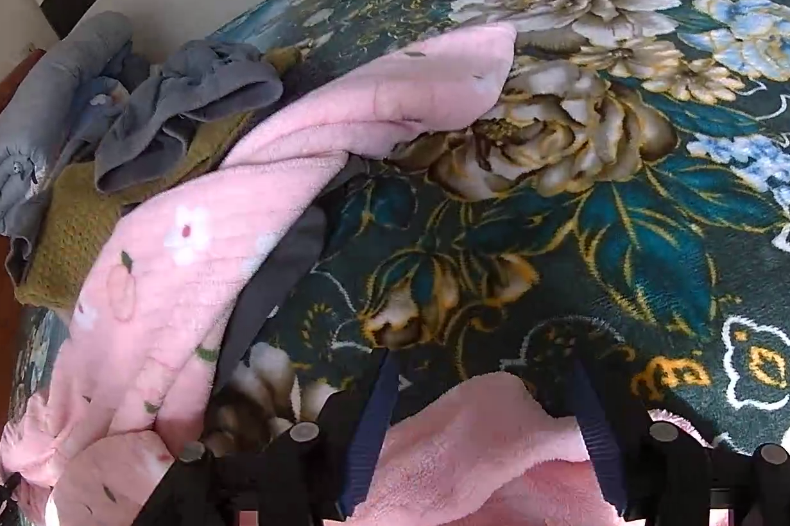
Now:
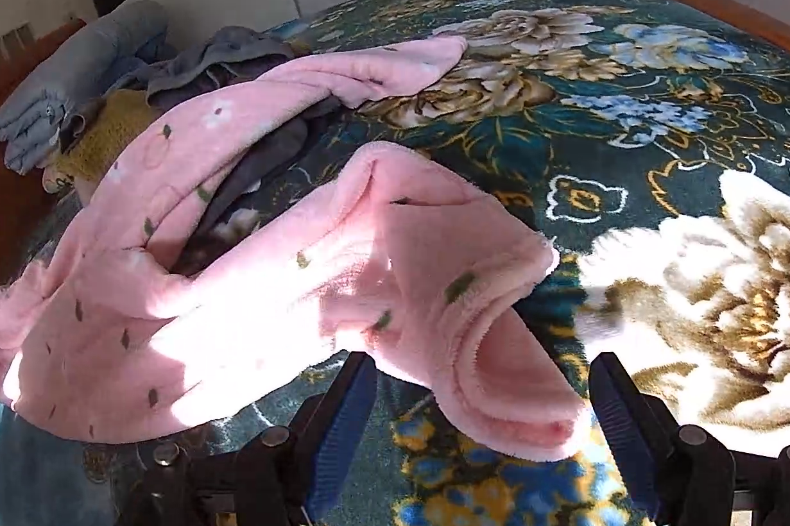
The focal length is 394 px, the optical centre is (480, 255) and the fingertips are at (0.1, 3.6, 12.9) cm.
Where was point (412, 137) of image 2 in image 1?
[493, 223]
